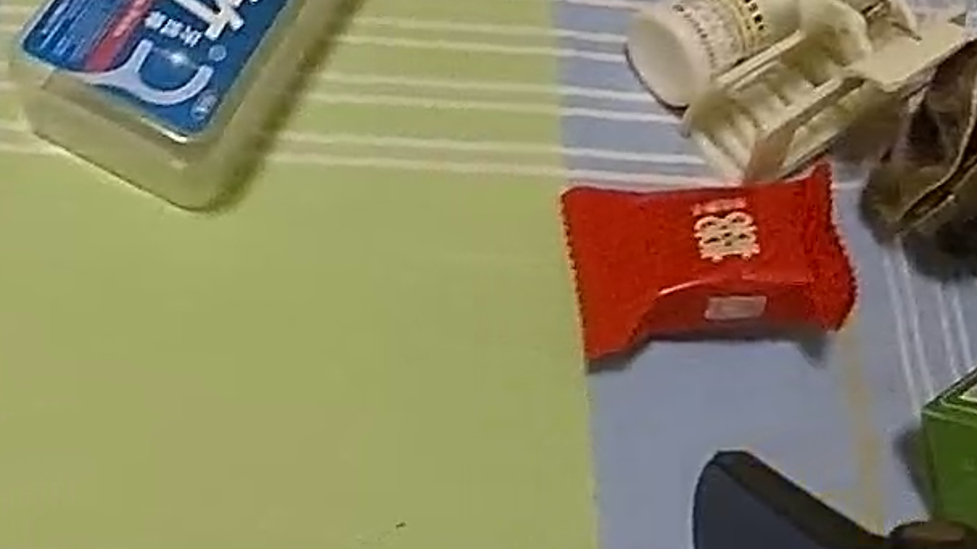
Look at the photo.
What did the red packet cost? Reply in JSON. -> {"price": null, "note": "can't tell from the photo"}
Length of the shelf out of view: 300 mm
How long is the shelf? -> 300 mm
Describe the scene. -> Several small items lie on a cloth with green and blue sections and pale stripes. A shiny red packet sits right of centre, with a clear container with a blue label at the top left and a white bottle beside a cream plastic piece at the top right. A dark object and part of a green box show at the lower right.
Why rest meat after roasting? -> Resting lets the juices settle so the meat stays moist when sliced.
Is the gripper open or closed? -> Can't tell from this view
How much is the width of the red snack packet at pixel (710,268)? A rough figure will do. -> It measures about 0.04 m.
